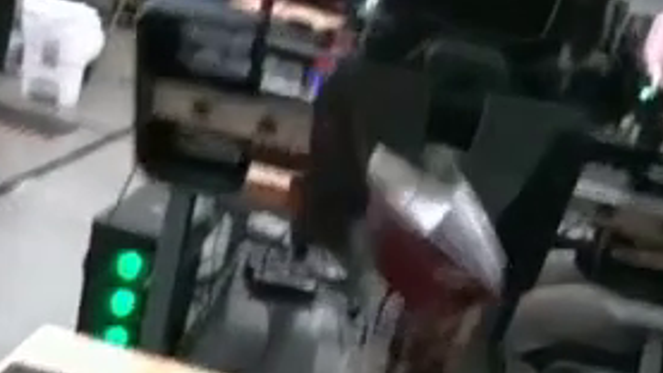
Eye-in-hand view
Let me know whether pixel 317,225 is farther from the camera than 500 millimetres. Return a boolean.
False
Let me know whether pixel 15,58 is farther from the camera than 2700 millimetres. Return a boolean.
True
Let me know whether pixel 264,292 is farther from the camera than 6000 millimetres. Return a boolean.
False
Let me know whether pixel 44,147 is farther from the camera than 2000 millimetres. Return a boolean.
True
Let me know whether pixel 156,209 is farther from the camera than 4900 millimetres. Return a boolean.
False
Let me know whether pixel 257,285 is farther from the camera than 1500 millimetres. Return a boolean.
True
